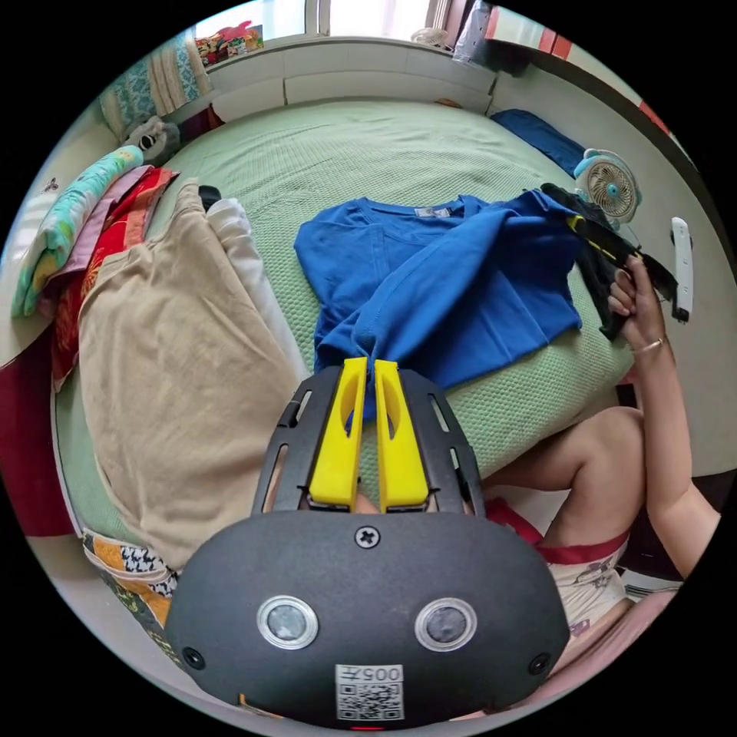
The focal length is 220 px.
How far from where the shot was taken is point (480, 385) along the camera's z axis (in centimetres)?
23.7

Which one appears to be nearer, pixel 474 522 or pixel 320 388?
pixel 474 522

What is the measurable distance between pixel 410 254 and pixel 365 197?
0.464 feet

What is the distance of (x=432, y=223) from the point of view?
0.28 metres

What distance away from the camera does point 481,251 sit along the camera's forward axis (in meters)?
0.23

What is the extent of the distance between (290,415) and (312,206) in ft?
1.12

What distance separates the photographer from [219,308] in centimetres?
15.0

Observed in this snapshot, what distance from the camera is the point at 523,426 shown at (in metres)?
0.24

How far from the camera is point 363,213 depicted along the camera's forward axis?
0.874 feet

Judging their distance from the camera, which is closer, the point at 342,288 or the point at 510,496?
the point at 342,288

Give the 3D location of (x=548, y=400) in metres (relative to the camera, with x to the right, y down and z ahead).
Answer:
(0.248, 0.035, 0.241)

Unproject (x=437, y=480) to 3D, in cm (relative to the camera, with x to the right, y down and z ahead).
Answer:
(2.2, 3.6, 6.6)

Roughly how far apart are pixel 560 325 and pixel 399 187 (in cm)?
34.6

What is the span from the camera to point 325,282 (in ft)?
0.75

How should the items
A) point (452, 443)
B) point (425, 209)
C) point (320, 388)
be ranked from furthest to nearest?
point (425, 209) → point (320, 388) → point (452, 443)

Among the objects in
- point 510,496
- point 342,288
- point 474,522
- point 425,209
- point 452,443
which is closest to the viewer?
point 474,522

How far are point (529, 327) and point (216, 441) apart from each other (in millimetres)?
379

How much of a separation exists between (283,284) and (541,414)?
1.251ft

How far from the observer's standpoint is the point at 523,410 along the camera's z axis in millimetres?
238

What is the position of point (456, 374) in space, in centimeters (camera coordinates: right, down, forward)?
(9.7, -0.1, 23.6)

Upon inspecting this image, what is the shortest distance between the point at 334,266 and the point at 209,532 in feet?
1.01

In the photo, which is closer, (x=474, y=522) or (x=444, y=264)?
(x=474, y=522)

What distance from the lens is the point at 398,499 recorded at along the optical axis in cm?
6.2
